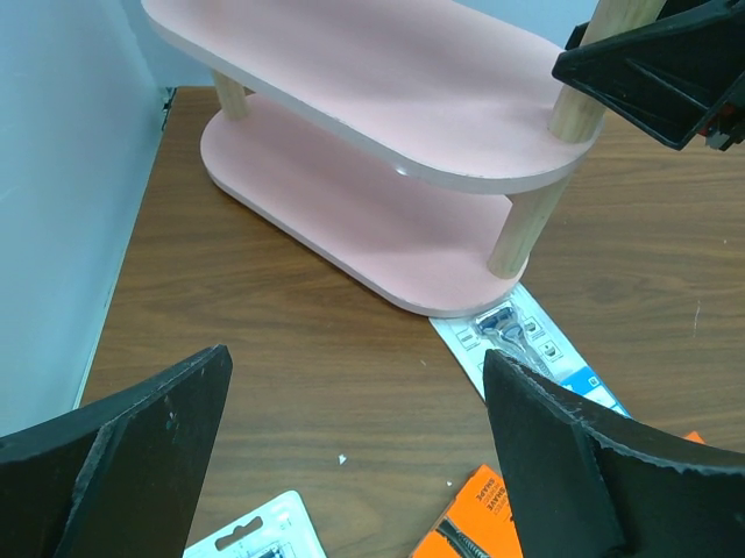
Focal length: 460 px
Is the wooden post at x=577, y=113 positioned to the left or right of the gripper in this frame? Answer: Should be right.
In gripper-forward terms, how far away is the orange pack at x=477, y=523 from the tips, in inches? Answer: Still 0.2 in.
how far do the fingers have to go forward to get to the wooden post at x=577, y=113
Use inches. Answer: 7.0 in forward.
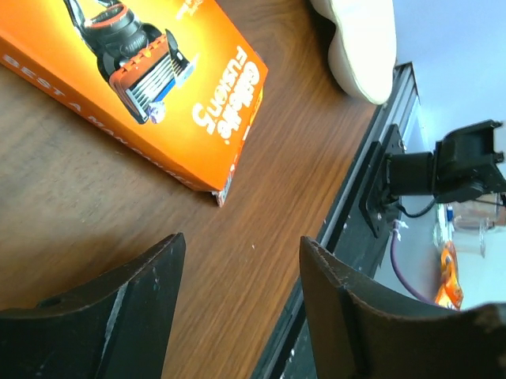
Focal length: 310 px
Is the orange pack at x=162, y=73 positioned to the left or right of the gripper in this frame? Answer: Should be left.
In gripper-forward terms, how far away is the orange pack at x=162, y=73 from the tips, in inches? Answer: Still 2.6 in.
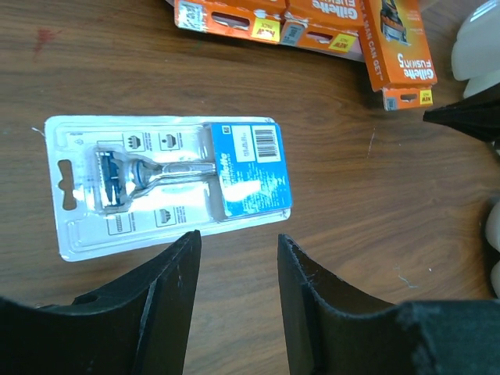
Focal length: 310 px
Is the white-and-blue blister razor pack at x=137, y=181 positioned to the left or right of the gripper in this frame? Answer: Should be left.
In gripper-forward terms, how far away is the white-and-blue blister razor pack at x=137, y=181 from the tips, in inches? Answer: Still 2.9 in.
